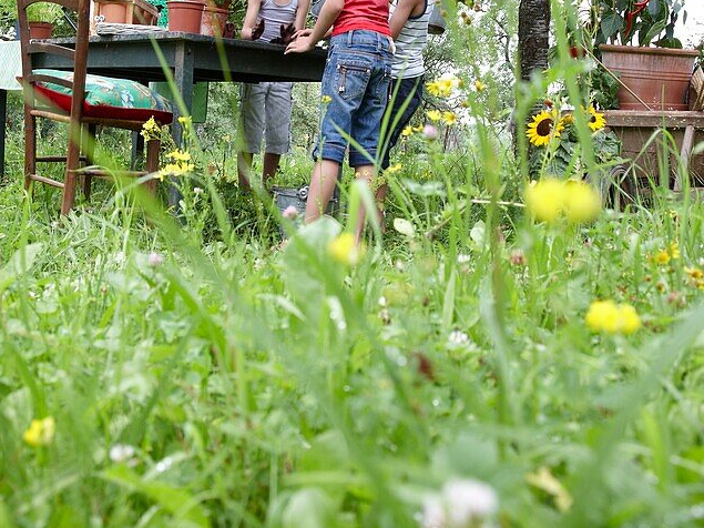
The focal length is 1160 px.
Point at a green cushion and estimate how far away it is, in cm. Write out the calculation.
Location: (103, 97)
Opposite edges: (32, 82), (171, 110)
Size in pixels = sqrt((171 - 32)^2 + (110 - 82)^2) = 142 px
True size: about 56.0 cm
Depth = focal length * true size / size in pixels = 1160 * 56.0 / 142 = 457.5 cm
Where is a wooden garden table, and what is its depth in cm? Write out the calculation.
Location: (185, 61)
Opposite edges: (32, 61), (325, 61)
Size in pixels = 325 - 32 = 293 px
True size: about 118.9 cm
Depth = focal length * true size / size in pixels = 1160 * 118.9 / 293 = 470.7 cm
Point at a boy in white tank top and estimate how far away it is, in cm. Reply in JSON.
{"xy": [408, 31], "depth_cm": 481.0}
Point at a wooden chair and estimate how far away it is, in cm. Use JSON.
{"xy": [73, 98], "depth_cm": 424.2}
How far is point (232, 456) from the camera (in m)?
1.791
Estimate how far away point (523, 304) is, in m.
2.128
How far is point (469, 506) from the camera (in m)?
1.487
